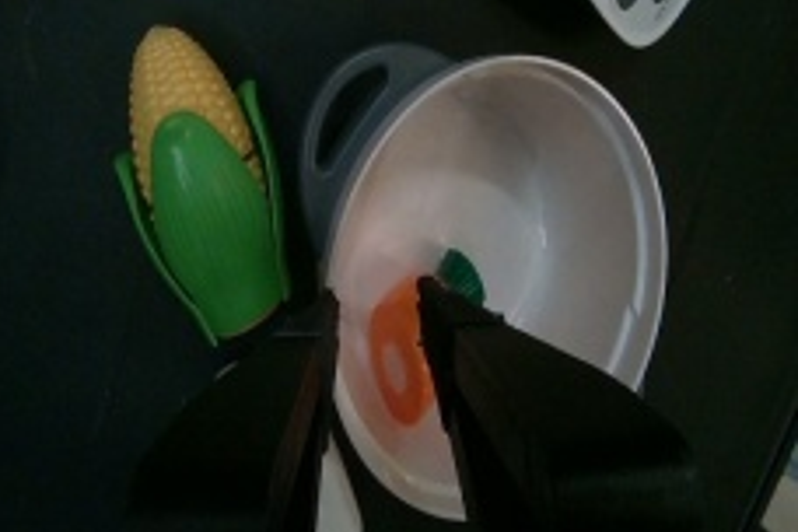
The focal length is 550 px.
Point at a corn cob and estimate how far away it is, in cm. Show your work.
Position in the image: (169, 71)
Edge pixels: (131, 117), (235, 100)
Apparent size = √((235 − 131)² + (117 − 100)²) = 105 px
True size ≈ 3.0 cm
Depth = focal length × true size / apparent size = 550 × 3.0 / 105 = 15.7 cm
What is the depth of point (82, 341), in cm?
19.4
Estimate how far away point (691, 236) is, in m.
0.24
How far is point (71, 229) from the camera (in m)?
0.18
